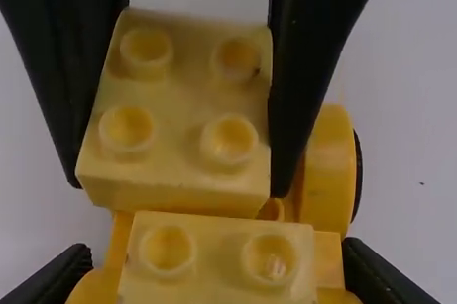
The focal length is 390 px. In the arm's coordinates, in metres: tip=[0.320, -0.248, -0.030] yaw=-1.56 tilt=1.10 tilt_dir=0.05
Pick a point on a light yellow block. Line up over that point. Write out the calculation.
Light yellow block: at (175, 143)
Spot straight below the gripper: (213, 262)
Error right in the image ≈ -0.003 m
Error up in the image ≈ 0.009 m
Image right, in the arm's axes = (cos(yaw), sin(yaw)) = (cos(-1.56), sin(-1.56)) = (0.011, -1.000)
Image up, in the arm's axes = (-sin(yaw), cos(yaw)) = (1.000, 0.011)
Move = error right × image right + error up × image up = -0.003 × (0.011, -1.000) + 0.009 × (1.000, 0.011) = (0.009, 0.003) m
Goal = tip + move = (0.320, -0.248) + (0.009, 0.003) = (0.329, -0.245) m
Distance to move = √(0.009² + 0.003²) = 0.009 m
Lined up before moving (within 0.02 m)? 0.009 < 0.02, so yes
